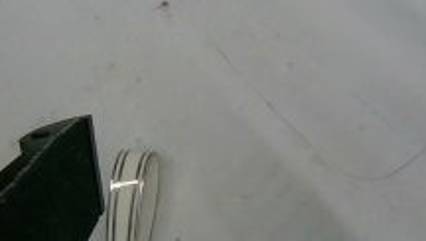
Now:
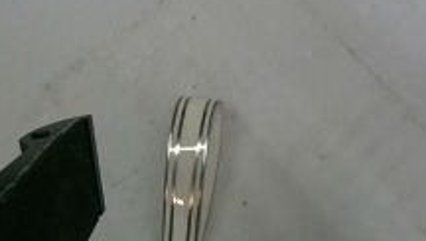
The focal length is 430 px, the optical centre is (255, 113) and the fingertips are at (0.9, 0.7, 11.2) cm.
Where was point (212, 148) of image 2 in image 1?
[148, 191]
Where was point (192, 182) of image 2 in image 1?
[130, 215]
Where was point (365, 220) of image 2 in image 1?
out of view
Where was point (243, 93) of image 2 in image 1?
[178, 145]
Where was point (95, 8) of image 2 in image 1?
[56, 75]
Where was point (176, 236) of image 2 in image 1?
out of view
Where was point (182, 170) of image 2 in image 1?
[121, 204]
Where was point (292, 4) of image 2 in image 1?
[221, 66]
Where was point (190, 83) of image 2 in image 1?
[134, 138]
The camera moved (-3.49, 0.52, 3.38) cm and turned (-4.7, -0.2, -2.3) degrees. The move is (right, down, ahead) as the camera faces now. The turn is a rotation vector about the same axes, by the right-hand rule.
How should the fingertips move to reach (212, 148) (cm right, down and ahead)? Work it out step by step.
Match in image 1: (148, 191)
Lens distortion: small
With the camera's turn undone = (148, 191) rotated by (4.7, 0.2, 2.3) degrees = (148, 151)
Parallax in x = 148 - 212 = -64 px
Pixels from centre = 148 - 255 = -107 px
Depth = (focal length * move right - pixels from centre * move ahead) / parallax = (430 * (-3.49) - (-107) * 3.38) / (-64) = (-1500.7 - (-361.66)) / (-64) = -1139.04 / (-64) = 17.8 cm
Right of the camera = (x - centre x) * depth / focal length = (212 - 255) * 17.8 / 430 = -1.8 cm
Down from the camera = (y - centre y) * depth / focal length = (148 - 113) * 17.8 / 430 = 1.4 cm
From the fingertips = (right, down, depth) - fingertips = (-1.8, 1.4, 17.8) - (0.9, 0.7, 11.2) = (-2.7, 0.7, 6.6) cm
Between the fingers? no
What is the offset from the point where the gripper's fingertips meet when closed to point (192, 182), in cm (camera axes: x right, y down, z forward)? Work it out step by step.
Match in image 1: (130, 215)
Lens distortion: small
With the camera's turn undone = (130, 215) rotated by (4.7, 0.2, 2.3) degrees = (130, 173)
Parallax in x = 130 - 192 = -62 px
Pixels from centre = 130 - 255 = -125 px
Depth = (focal length * move right - pixels from centre * move ahead) / parallax = (430 * (-3.49) - (-125) * 3.38) / (-62) = (-1500.7 - (-422.5)) / (-62) = -1078.2 / (-62) = 17.4 cm
Right of the camera = (x - centre x) * depth / focal length = (192 - 255) * 17.4 / 430 = -2.5 cm
Down from the camera = (y - centre y) * depth / focal length = (182 - 113) * 17.4 / 430 = 2.8 cm
From the fingertips = (right, down, depth) - fingertips = (-2.5, 2.8, 17.4) - (0.9, 0.7, 11.2) = (-3.4, 2.1, 6.2) cm
Between the fingers? no
